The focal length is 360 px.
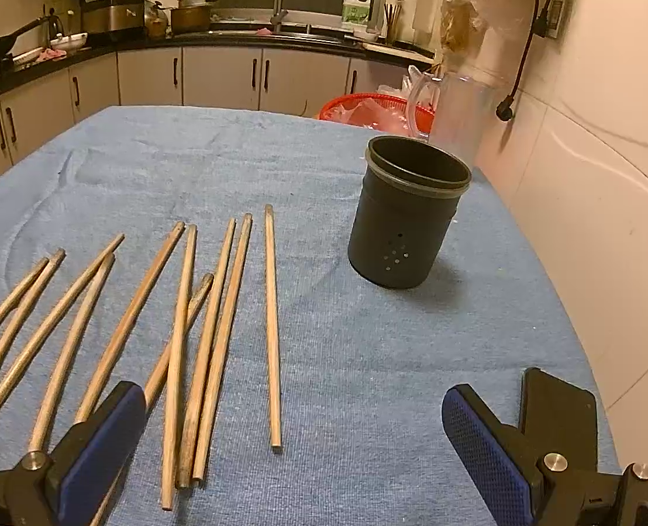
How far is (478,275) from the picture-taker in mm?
323

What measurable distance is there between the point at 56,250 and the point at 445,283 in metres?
0.346

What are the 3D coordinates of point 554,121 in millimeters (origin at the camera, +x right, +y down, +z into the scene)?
(402, -245, 492)

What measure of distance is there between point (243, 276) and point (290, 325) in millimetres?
58

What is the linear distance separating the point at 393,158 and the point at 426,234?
0.074 meters

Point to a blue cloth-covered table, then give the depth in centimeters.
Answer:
[374,394], 20.8 centimeters

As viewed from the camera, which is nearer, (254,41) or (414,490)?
(414,490)

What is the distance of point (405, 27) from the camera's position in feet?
5.251

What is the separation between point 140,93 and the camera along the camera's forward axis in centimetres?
142.3

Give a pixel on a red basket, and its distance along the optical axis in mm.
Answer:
(374, 111), 719 mm

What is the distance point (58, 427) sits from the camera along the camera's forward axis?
14.4 centimetres

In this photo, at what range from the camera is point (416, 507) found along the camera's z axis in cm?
15.4

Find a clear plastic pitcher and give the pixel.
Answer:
(455, 114)

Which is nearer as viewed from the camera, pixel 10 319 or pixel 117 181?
pixel 10 319

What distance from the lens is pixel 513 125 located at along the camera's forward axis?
644 millimetres

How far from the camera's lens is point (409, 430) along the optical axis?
191 millimetres

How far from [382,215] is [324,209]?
0.384 ft

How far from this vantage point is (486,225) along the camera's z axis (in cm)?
40.5

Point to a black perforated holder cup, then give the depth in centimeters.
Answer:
(409,213), 24.4 centimeters

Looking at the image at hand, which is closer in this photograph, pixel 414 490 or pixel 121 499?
pixel 121 499

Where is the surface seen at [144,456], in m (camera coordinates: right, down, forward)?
(-0.092, 0.101, 0.151)
